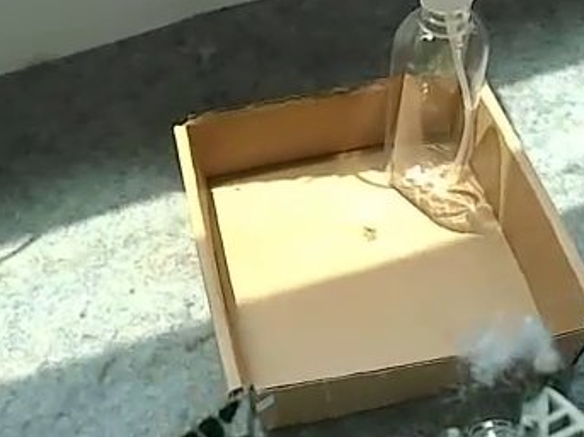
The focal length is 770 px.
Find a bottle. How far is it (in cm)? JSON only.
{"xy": [441, 45], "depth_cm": 31.2}
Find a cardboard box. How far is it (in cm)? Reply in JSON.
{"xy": [348, 300], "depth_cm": 33.2}
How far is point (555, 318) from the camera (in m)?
0.31
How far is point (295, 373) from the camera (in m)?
0.32
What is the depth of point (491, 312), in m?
0.33
